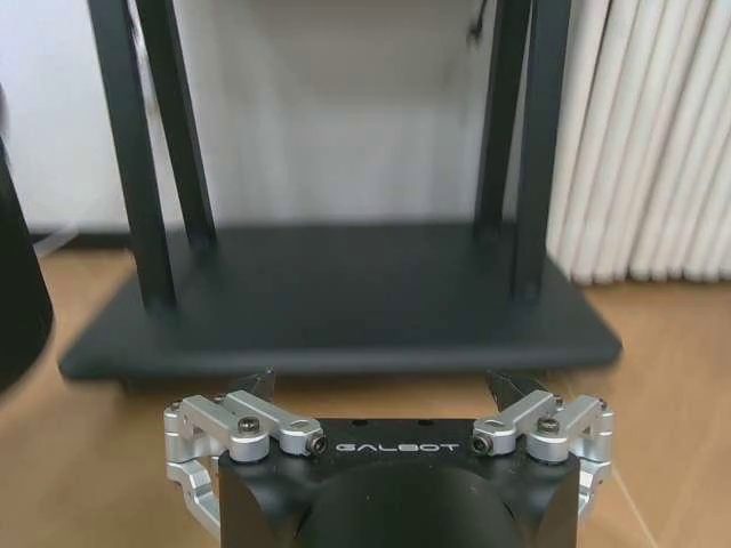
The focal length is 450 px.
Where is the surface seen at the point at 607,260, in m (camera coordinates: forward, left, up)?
(0.780, -0.434, 0.029)

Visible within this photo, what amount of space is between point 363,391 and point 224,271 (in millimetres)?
301

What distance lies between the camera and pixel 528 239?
604 mm

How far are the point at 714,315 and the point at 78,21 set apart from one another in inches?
46.95

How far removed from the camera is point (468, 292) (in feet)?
2.140

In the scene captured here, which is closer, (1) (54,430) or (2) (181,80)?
(1) (54,430)

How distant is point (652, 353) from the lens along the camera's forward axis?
66.1cm

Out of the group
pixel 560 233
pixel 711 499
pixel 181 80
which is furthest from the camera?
pixel 560 233

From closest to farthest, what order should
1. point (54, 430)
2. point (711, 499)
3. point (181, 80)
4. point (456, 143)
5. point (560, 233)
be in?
point (711, 499)
point (54, 430)
point (181, 80)
point (560, 233)
point (456, 143)

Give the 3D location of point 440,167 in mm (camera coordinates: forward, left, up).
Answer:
(873, -158, 215)

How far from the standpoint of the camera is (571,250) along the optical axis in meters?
0.774

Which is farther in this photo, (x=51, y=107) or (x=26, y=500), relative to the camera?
(x=51, y=107)

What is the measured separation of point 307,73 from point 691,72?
0.600 m

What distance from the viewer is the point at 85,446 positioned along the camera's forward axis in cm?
53.4

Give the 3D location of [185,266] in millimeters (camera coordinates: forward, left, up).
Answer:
(735, 286, 18)

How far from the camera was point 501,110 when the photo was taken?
2.322 ft

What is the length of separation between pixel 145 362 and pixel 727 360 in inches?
31.65

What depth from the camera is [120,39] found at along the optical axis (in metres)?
0.523

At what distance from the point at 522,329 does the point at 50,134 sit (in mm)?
925

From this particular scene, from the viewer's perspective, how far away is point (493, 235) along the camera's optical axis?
31.91 inches

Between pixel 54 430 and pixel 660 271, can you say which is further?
pixel 660 271

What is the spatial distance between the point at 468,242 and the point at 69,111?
0.787 meters

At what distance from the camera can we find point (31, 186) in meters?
0.917
